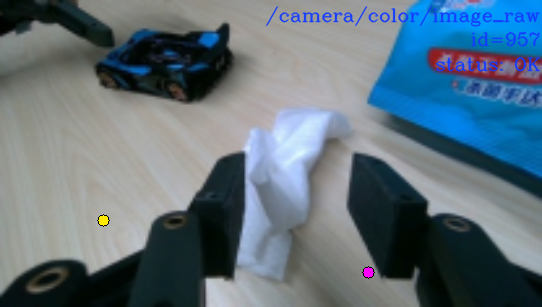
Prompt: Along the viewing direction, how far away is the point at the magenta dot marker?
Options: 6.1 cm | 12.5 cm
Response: 12.5 cm

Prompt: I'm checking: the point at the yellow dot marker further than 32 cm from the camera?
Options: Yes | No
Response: No

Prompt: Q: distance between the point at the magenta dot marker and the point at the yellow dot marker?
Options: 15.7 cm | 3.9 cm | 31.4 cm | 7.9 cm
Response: 15.7 cm

